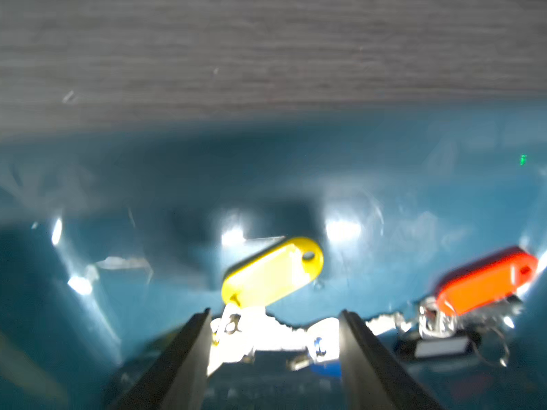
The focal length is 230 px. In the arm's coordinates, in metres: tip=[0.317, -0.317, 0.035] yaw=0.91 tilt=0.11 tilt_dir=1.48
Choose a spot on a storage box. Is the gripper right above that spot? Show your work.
Storage box: at (114, 185)
Spot straight below the gripper: (266, 301)
Gap right in the picture ≈ -0.057 m
Gap up in the picture ≈ 0.055 m
Picture right, in the arm's axes = (cos(yaw), sin(yaw)) = (cos(0.91), sin(0.91)) = (0.614, 0.790)
Picture up, in the arm's axes = (-sin(yaw), cos(yaw)) = (-0.790, 0.614)
Move = gap right × picture right + gap up × picture up = -0.057 × (0.614, 0.790) + 0.055 × (-0.790, 0.614) = (-0.078, -0.011) m
New position = tip + move = (0.317, -0.317) + (-0.078, -0.011) = (0.239, -0.328) m
Distance to move = √((-0.078)² + (-0.011)²) = 0.079 m
Lined up (within 0.02 m)? 0.079 ≥ 0.02, so no
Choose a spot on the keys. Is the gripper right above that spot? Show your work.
Keys: at (277, 333)
Spot straight below the gripper: (266, 301)
Gap right in the picture ≈ 0.006 m
Gap up in the picture ≈ -0.022 m
Picture right, in the arm's axes = (cos(yaw), sin(yaw)) = (cos(0.91), sin(0.91)) = (0.614, 0.790)
Picture up, in the arm's axes = (-sin(yaw), cos(yaw)) = (-0.790, 0.614)
Move = gap right × picture right + gap up × picture up = 0.006 × (0.614, 0.790) + (-0.022) × (-0.790, 0.614) = (0.021, -0.009) m
New position = tip + move = (0.317, -0.317) + (0.021, -0.009) = (0.338, -0.326) m
Distance to move = √(0.021² + (-0.009)²) = 0.023 m
Lined up (within 0.02 m)? 0.023 ≥ 0.02, so no
